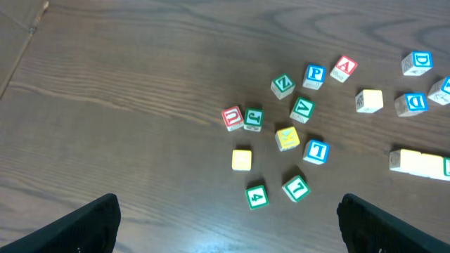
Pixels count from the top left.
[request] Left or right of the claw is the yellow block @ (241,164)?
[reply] Right
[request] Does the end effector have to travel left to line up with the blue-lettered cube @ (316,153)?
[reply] No
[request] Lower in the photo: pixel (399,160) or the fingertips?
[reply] The fingertips
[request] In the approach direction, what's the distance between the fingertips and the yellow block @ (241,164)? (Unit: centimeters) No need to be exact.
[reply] 23 centimeters
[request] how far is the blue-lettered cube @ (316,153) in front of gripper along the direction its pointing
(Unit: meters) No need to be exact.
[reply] 0.24 meters
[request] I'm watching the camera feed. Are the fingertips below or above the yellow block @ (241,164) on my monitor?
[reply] Below
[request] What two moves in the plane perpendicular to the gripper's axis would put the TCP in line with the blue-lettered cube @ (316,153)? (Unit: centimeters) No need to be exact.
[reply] Right 14 centimeters / down 13 centimeters
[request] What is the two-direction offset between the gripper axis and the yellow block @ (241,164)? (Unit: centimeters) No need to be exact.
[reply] Right 2 centimeters / down 15 centimeters
